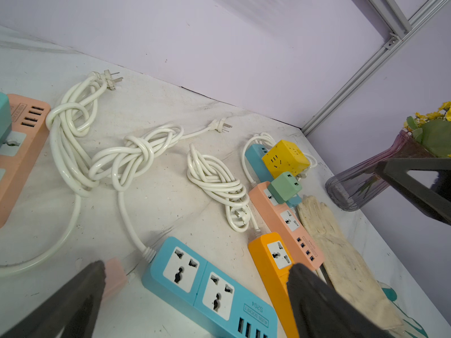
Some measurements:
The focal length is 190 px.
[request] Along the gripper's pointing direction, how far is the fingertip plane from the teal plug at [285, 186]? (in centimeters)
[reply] 23.5 centimeters
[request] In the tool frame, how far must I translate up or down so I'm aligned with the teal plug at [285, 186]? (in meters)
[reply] down: 0.101 meters
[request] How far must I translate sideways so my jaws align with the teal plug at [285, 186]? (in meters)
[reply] right: 0.160 meters
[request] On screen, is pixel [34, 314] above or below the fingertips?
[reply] below
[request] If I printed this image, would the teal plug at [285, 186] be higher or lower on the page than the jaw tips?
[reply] higher
